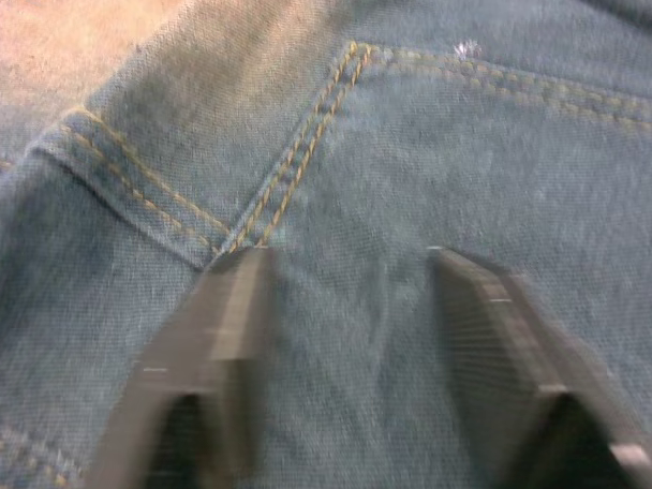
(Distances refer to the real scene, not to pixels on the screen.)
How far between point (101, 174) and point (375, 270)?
0.233ft

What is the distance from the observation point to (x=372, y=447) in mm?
80

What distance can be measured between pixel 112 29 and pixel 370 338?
0.152 m

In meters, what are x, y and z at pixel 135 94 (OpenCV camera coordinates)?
(-0.050, -0.039, 0.111)

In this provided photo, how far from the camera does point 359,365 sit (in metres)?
0.089

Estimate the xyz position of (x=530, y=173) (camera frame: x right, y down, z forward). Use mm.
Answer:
(51, -18, 104)

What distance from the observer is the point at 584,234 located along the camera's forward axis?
95 millimetres

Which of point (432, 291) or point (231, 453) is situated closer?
point (231, 453)

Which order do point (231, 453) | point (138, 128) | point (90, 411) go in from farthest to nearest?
point (138, 128) → point (90, 411) → point (231, 453)

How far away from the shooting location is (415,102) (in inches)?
4.71

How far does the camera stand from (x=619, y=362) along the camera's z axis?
81mm

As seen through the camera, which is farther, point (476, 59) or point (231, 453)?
point (476, 59)

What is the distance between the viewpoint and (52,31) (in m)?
0.167

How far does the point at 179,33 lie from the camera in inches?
4.78

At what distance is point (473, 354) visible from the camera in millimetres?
71

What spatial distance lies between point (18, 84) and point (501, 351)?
0.591ft

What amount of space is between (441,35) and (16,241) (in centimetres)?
12.9

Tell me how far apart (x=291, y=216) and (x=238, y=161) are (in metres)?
0.023

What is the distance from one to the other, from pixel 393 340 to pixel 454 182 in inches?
1.69

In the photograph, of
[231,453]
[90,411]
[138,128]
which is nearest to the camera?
[231,453]

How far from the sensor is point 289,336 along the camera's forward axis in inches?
3.66

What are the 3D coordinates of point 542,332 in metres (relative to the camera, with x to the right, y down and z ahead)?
(0.033, 0.013, 0.063)
